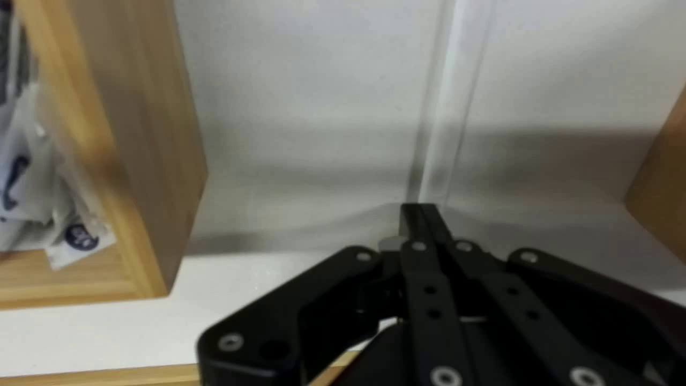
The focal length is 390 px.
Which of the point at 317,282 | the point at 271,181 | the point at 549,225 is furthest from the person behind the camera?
the point at 549,225

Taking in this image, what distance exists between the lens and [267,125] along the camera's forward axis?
145 mm

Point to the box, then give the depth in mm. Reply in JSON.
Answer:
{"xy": [155, 139], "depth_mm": 98}

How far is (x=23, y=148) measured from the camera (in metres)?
0.084

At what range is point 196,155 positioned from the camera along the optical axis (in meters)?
0.135

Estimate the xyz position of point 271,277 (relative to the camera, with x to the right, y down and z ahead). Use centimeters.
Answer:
(-3.5, 4.0, 18.9)

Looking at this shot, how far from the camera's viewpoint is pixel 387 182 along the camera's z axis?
0.164m

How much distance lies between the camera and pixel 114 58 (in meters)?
0.078

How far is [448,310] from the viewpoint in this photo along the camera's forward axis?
9.0 centimetres

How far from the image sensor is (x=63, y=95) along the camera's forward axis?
0.070 m

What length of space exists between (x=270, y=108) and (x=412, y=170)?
6.3 cm

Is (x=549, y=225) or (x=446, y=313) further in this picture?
(x=549, y=225)

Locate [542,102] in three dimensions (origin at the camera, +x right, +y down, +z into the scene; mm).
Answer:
(76, -36, 152)

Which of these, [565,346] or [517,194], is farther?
[517,194]

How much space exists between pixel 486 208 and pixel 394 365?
0.377ft

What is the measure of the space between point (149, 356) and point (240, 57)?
0.172m

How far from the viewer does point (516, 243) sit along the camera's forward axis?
194 millimetres
